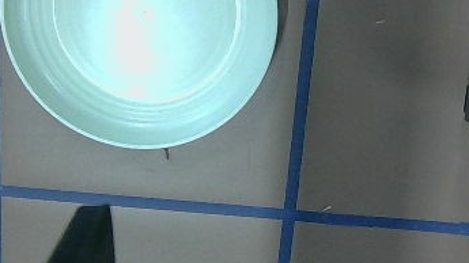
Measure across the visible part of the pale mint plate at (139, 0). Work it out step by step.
Real size ≈ 19.5 cm
Edges: (0, 11), (276, 11)
Apparent size = 276 - 0 = 276 px
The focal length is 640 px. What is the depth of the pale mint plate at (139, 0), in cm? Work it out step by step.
Distance = focal length × real size / apparent size = 640 × 19.5 / 276 = 45.2 cm
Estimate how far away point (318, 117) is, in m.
0.49
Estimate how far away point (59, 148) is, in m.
0.50
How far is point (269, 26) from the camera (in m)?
0.45
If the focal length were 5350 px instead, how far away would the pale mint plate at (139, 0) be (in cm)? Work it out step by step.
Distance = focal length × real size / apparent size = 5350 × 19.5 / 276 = 378.0 cm
